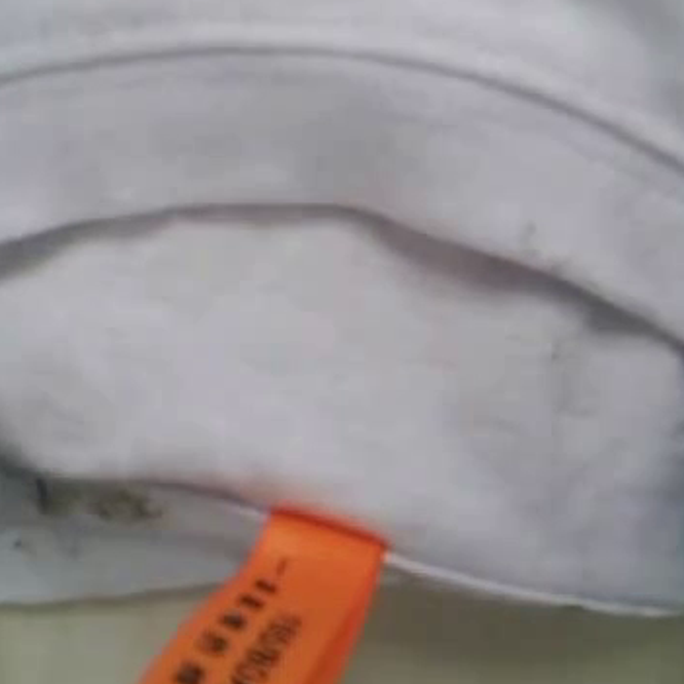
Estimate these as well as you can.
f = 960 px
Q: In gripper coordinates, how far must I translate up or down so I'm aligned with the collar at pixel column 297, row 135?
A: The gripper should go 4.4 centimetres up.
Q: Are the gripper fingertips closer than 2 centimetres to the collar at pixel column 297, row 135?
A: nope
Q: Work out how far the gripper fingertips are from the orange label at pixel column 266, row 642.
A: The gap is 2.8 centimetres.
